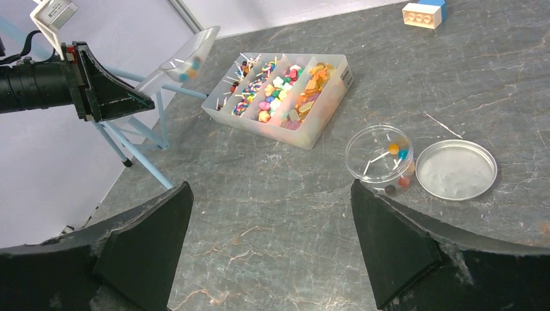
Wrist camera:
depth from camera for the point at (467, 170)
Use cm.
Roughly 34.2 centimetres.
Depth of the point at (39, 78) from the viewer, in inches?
Its depth is about 13.6 inches.
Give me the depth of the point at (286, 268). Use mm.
I'd estimate 388 millimetres.
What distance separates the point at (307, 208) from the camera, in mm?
Around 424 millimetres.
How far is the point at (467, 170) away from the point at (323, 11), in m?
approx 0.530 metres
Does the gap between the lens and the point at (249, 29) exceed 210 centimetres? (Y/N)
N.
